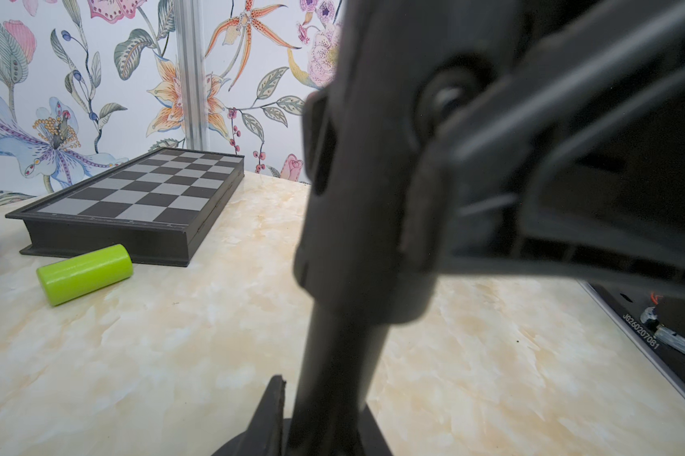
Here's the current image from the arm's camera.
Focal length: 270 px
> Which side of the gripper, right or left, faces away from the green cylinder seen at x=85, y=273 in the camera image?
right
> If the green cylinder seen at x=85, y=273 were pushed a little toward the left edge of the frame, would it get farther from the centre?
yes
